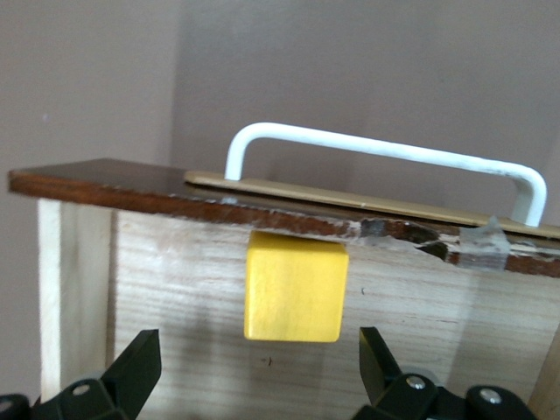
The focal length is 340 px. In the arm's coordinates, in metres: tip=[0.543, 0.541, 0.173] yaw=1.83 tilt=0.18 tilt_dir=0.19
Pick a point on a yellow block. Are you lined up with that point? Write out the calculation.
Yellow block: at (296, 286)
Spot straight below the gripper: (259, 334)
Gap right in the picture: about 0.017 m
Gap up in the picture: about 0.029 m
Picture right, in the arm's axes = (cos(yaw), sin(yaw)) = (cos(1.83), sin(1.83)) = (-0.256, 0.967)
Picture up, in the arm's axes = (-sin(yaw), cos(yaw)) = (-0.967, -0.256)
Move = gap right * picture right + gap up * picture up = 0.017 * (-0.256, 0.967) + 0.029 * (-0.967, -0.256) = (-0.032, 0.009) m
New position = tip + move = (0.543, 0.541) + (-0.032, 0.009) = (0.511, 0.550) m
Length of the move = sqrt((-0.032)^2 + 0.009^2) = 0.033 m
Lined up (within 0.02 m)? 0.033 >= 0.02, so no
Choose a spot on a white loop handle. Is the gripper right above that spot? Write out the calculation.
White loop handle: at (386, 150)
Spot straight below the gripper: (259, 334)
Gap right in the picture: about 0.062 m
Gap up in the picture: about 0.085 m
Picture right, in the arm's axes = (cos(yaw), sin(yaw)) = (cos(1.83), sin(1.83)) = (-0.256, 0.967)
Picture up, in the arm's axes = (-sin(yaw), cos(yaw)) = (-0.967, -0.256)
Move = gap right * picture right + gap up * picture up = 0.062 * (-0.256, 0.967) + 0.085 * (-0.967, -0.256) = (-0.098, 0.038) m
New position = tip + move = (0.543, 0.541) + (-0.098, 0.038) = (0.445, 0.579) m
Length of the move = sqrt((-0.098)^2 + 0.038^2) = 0.105 m
Lined up (within 0.02 m)? 0.105 >= 0.02, so no
